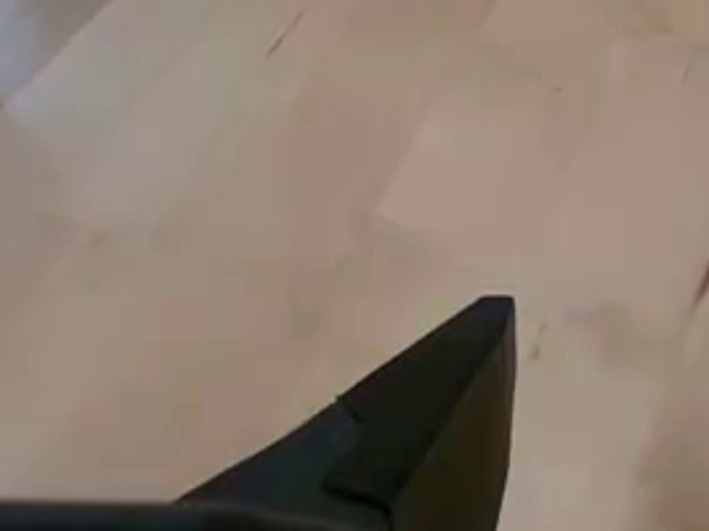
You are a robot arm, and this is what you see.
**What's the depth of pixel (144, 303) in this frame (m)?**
0.257 metres

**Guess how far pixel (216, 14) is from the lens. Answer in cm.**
33.0 centimetres

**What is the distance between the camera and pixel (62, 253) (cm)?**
27.4 centimetres

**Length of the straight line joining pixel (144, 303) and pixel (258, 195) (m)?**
0.045 metres

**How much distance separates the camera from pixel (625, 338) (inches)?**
8.5 inches

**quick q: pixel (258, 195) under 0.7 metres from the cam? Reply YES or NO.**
YES

